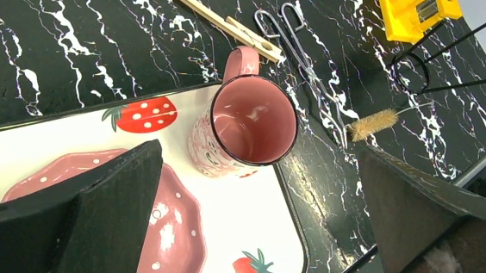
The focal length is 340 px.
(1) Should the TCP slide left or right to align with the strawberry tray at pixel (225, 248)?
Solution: left
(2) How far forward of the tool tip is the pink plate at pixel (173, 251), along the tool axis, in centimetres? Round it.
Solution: 3 cm
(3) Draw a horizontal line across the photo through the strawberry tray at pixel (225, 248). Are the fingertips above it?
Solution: yes
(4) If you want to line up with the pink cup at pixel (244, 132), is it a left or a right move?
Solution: left
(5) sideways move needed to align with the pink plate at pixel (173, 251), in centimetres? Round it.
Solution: left: 9 cm
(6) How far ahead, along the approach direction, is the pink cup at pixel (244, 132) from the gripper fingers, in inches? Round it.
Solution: 6 in
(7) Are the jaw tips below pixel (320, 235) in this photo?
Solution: no
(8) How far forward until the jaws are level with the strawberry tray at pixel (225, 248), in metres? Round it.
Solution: 0.04 m
